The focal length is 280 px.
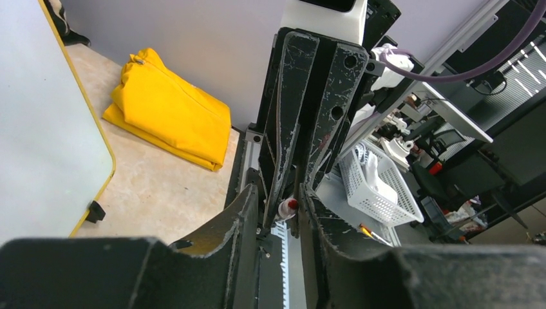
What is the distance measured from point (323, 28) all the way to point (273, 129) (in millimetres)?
76

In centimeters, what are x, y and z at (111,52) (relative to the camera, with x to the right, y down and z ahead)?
(-44.0, -27.1, 73.1)

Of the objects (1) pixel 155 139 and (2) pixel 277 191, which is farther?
(1) pixel 155 139

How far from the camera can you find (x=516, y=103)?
13.221 ft

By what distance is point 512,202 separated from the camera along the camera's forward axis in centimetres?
321.4

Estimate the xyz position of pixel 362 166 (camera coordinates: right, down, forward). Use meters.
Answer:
(0.289, 0.040, 0.942)

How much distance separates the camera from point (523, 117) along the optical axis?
12.587 ft

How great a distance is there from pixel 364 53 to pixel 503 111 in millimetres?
5198

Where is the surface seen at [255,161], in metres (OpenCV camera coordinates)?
(-0.058, 0.020, 0.749)

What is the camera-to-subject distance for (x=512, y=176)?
3369 mm

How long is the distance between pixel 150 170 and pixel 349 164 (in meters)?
0.635

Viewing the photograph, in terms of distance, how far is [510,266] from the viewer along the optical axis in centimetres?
3.3

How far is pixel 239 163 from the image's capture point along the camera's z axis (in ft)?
2.299

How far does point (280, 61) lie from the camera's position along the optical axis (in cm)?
19.1

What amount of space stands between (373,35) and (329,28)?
0.084 meters

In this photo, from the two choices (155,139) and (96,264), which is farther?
(155,139)

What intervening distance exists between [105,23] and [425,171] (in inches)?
149.71

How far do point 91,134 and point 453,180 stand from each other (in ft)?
13.962

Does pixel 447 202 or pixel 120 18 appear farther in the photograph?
pixel 447 202

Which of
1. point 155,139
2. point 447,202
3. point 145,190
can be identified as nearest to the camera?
point 145,190

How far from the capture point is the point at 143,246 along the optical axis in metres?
0.037

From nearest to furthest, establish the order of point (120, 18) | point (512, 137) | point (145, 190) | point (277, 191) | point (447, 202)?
1. point (277, 191)
2. point (145, 190)
3. point (120, 18)
4. point (447, 202)
5. point (512, 137)

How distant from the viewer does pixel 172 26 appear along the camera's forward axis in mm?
692
